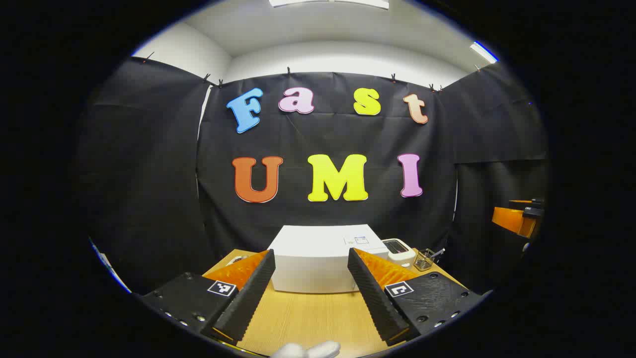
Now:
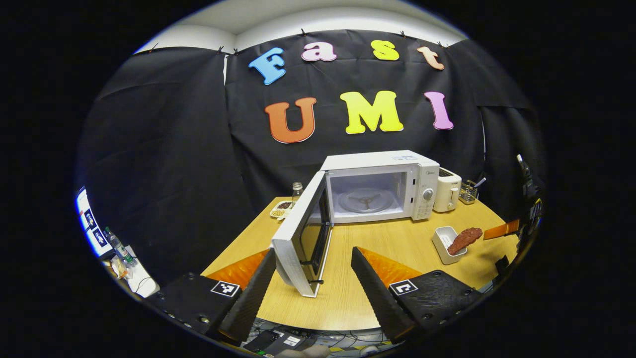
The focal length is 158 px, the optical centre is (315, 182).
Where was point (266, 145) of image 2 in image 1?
[229, 200]
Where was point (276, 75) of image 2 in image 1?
[249, 123]
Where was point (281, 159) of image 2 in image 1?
[242, 216]
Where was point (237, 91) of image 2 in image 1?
[211, 133]
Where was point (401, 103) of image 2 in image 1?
[370, 168]
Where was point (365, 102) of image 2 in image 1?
[333, 167]
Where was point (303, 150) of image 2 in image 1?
[264, 211]
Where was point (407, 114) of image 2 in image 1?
[375, 181]
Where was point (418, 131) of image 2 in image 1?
[383, 200]
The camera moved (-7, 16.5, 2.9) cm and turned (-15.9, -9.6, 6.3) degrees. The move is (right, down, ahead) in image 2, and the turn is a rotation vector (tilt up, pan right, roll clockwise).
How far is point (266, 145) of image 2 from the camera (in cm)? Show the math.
Same point in image 1: (229, 200)
Lens distortion: too large to triangulate
Depth by eye ≈ 87.9 cm
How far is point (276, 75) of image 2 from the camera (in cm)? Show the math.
Same point in image 1: (249, 123)
Lens distortion: too large to triangulate
Depth by eye ≈ 75.5 cm
